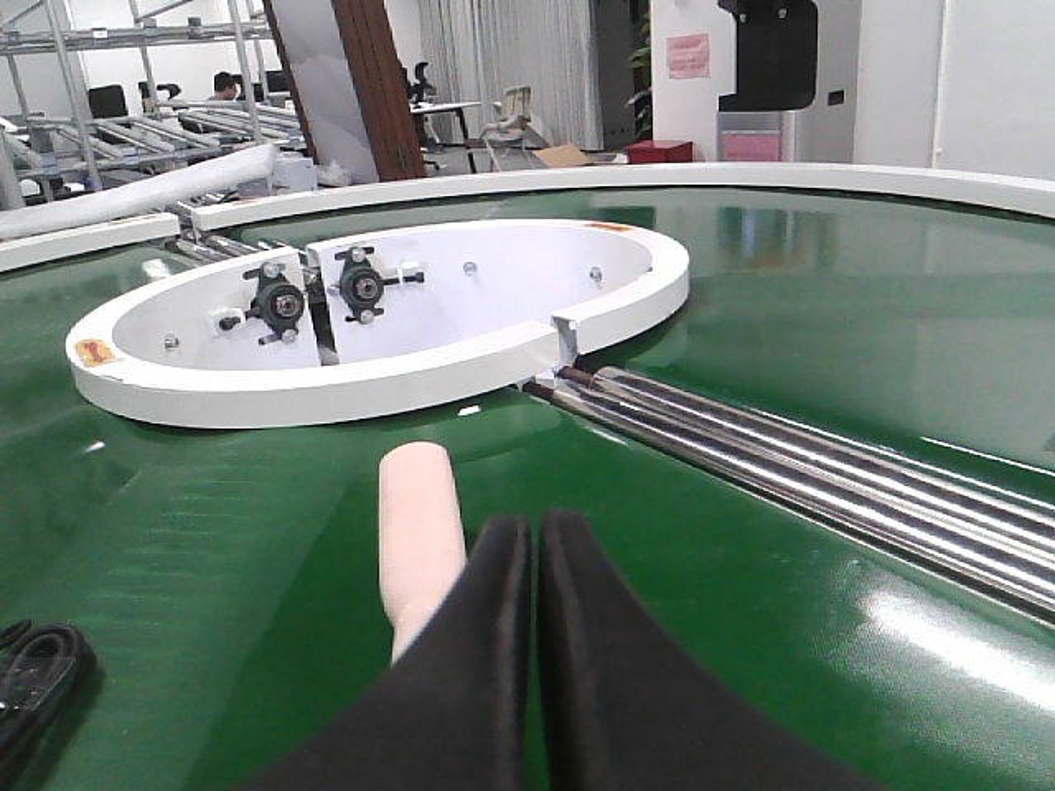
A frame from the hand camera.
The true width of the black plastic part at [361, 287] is 0.056 meters.
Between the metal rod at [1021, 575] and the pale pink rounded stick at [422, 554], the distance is 0.277 meters.
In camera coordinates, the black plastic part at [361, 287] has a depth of 1.113 meters.
